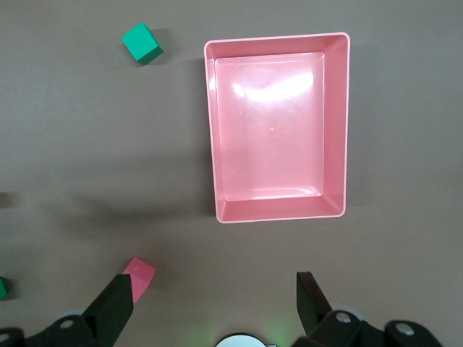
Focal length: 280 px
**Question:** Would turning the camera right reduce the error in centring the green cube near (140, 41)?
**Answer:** no

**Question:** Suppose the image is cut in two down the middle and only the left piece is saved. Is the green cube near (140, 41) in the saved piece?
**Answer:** yes

